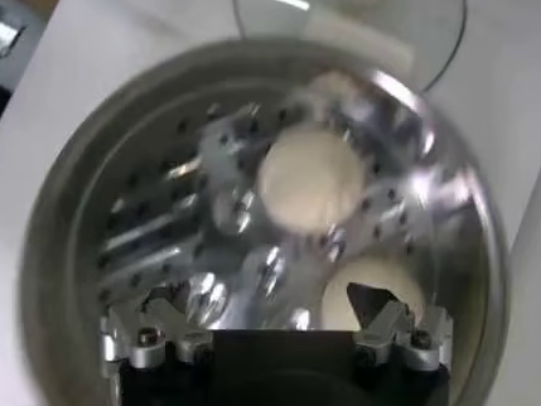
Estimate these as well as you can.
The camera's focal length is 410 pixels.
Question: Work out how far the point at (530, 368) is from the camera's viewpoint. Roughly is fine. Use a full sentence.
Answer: The depth of the point at (530, 368) is 47 centimeters.

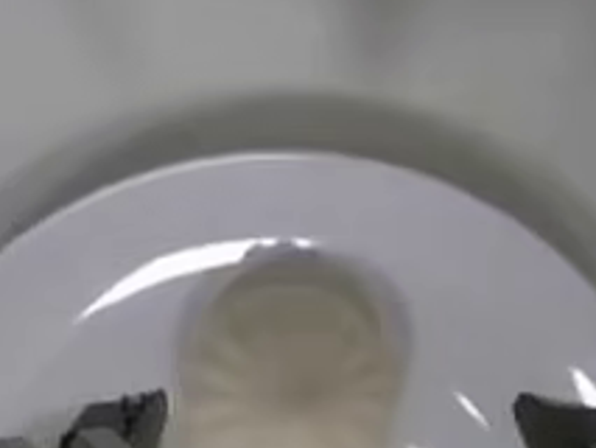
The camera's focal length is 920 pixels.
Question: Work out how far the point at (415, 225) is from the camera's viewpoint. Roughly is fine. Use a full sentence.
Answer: The depth of the point at (415, 225) is 33 centimeters.

